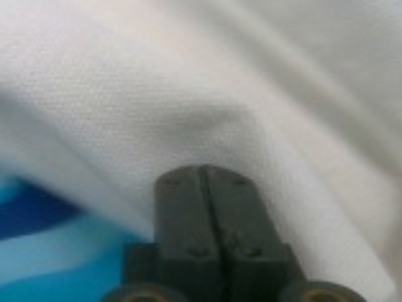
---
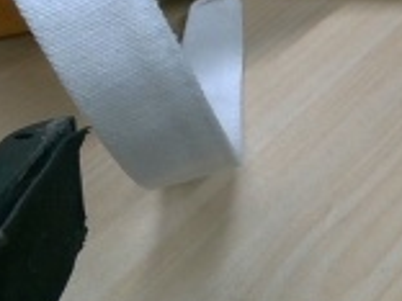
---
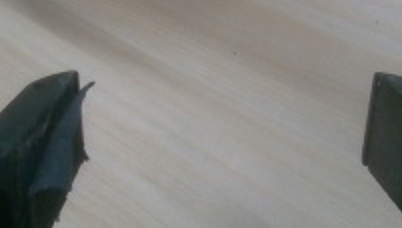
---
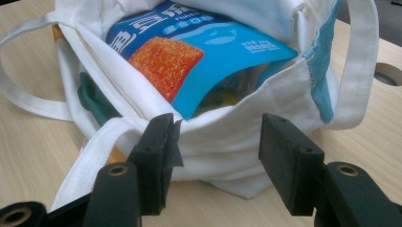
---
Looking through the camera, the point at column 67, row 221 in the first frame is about 11 cm away.
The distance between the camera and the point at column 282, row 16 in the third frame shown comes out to 19 cm.
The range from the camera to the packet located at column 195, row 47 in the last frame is 20 cm.
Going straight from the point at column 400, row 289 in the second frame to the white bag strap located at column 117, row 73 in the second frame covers 10 cm.
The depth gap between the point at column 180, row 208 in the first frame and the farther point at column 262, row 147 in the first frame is 3 cm.
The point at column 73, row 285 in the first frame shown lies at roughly 11 cm from the camera.
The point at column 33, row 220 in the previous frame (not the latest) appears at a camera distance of 7 cm.
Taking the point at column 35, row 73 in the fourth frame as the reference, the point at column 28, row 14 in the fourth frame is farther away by 9 cm.
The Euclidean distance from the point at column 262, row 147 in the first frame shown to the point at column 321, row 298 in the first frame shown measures 5 cm.
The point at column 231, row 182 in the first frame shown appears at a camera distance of 10 cm.
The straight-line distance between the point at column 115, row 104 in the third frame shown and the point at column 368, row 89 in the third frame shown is 10 cm.
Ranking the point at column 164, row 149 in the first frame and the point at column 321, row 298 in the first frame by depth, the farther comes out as the point at column 164, row 149 in the first frame.
